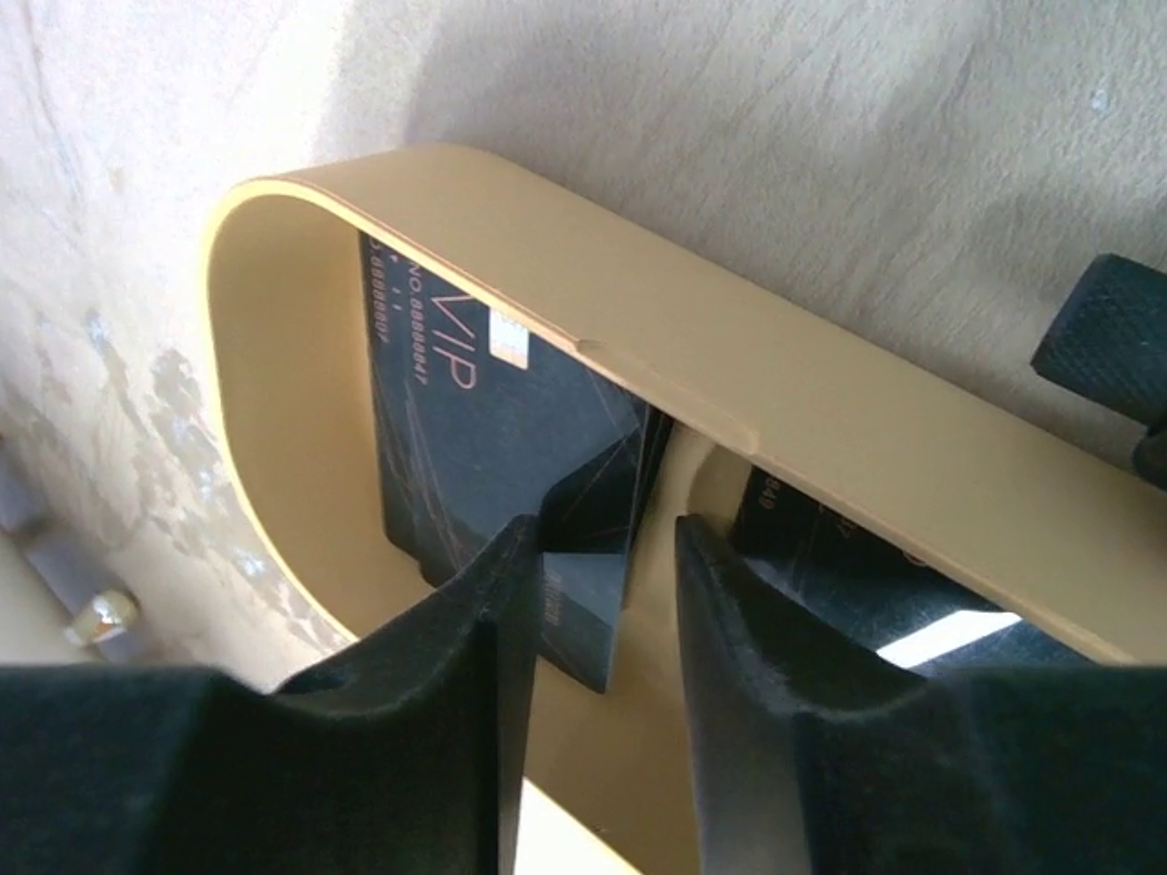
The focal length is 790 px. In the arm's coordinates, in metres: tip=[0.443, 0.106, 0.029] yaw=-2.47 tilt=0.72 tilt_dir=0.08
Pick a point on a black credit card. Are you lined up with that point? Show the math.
Black credit card: pixel (513, 438)
Going straight down, the gripper lands at: (608, 531)
Gap right in the image ≈ -0.017 m
Gap up in the image ≈ 0.017 m
Image right, in the arm's axes = (cos(yaw), sin(yaw)) = (cos(-2.47), sin(-2.47)) = (-0.783, -0.622)
Image up, in the arm's axes = (-sin(yaw), cos(yaw)) = (0.622, -0.783)
Move = gap right × image right + gap up × image up = -0.017 × (-0.783, -0.622) + 0.017 × (0.622, -0.783) = (0.024, -0.003) m
New position = tip + move = (0.443, 0.106) + (0.024, -0.003) = (0.467, 0.103) m
Length of the move = √(0.024² + (-0.003)²) = 0.024 m
Lined up (within 0.02 m)? 0.024 ≥ 0.02, so no
